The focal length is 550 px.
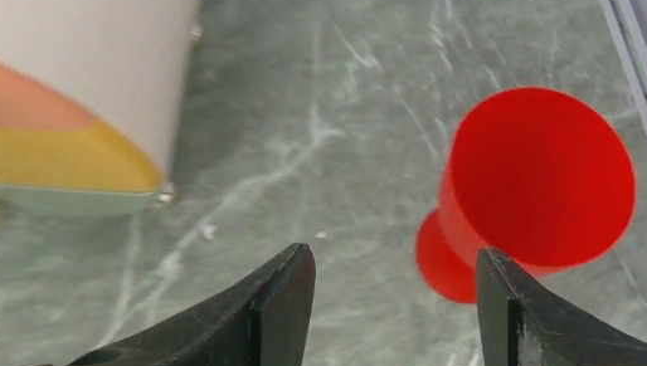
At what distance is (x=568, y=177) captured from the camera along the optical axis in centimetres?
22.9

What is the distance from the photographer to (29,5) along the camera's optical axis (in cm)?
20.8

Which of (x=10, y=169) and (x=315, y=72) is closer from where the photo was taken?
(x=10, y=169)

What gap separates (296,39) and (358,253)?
0.572 feet

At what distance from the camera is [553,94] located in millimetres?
233

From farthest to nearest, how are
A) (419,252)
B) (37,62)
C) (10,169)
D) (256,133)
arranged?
(256,133), (419,252), (10,169), (37,62)

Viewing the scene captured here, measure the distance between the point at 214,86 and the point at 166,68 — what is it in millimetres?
135

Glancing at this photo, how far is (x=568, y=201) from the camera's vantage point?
22.5 centimetres

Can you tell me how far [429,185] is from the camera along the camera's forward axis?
39.4 centimetres

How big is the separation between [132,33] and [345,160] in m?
0.184

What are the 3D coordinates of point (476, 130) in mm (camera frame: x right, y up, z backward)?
(68, 23, -234)

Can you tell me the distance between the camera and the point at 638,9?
45.6cm

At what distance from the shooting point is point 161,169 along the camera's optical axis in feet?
0.964

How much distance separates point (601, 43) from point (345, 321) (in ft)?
0.989

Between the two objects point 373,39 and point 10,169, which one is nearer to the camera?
point 10,169

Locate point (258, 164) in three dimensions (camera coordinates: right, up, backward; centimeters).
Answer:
(-4.5, 1.3, -40.7)

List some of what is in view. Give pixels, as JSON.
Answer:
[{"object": "red wine glass", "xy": [539, 185]}]

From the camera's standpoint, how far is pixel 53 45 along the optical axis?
0.698ft
